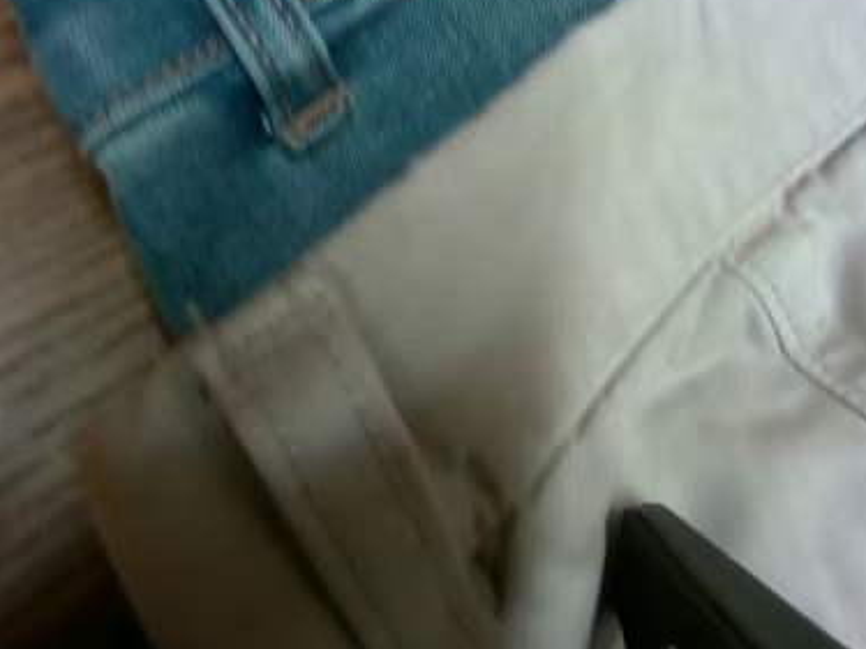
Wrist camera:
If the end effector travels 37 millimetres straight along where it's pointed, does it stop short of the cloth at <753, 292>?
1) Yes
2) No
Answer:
2
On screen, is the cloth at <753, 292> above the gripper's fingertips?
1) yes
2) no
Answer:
1
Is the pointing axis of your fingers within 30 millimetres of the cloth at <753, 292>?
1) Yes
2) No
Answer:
2
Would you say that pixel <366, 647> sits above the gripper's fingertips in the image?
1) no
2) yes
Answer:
1
